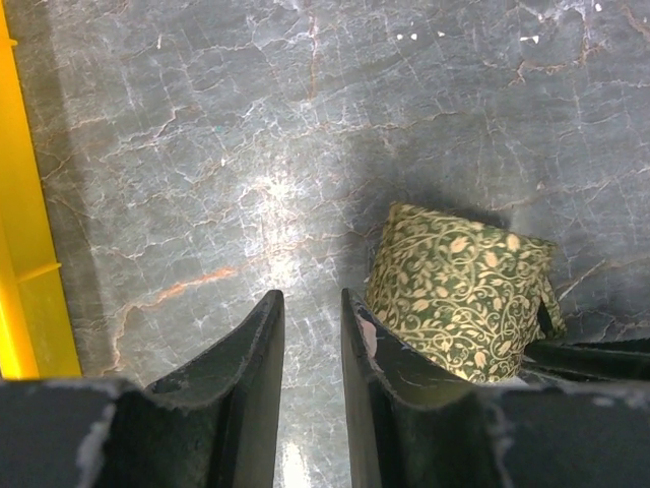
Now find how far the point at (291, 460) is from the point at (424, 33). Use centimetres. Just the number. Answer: 26.9
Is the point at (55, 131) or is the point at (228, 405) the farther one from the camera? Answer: point at (55, 131)
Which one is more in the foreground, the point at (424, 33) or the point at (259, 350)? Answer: point at (259, 350)
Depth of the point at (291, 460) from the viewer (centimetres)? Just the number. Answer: 28.8
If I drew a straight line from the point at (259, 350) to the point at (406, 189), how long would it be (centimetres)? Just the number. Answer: 17.1
